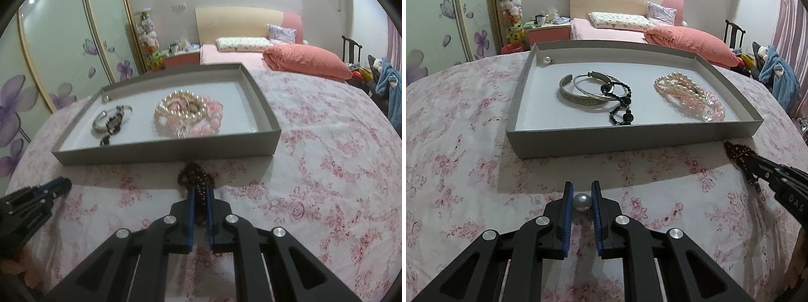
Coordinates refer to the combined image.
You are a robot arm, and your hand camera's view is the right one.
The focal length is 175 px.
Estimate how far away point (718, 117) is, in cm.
17.9
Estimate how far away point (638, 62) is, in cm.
27.5
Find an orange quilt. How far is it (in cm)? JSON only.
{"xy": [690, 41], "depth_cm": 87.8}
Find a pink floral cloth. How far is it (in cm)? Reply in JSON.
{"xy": [441, 157], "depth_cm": 14.4}
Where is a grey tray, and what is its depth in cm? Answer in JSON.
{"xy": [625, 140], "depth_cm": 13.9}
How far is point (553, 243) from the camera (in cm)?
6.7
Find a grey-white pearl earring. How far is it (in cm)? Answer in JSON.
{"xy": [581, 201], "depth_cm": 11.5}
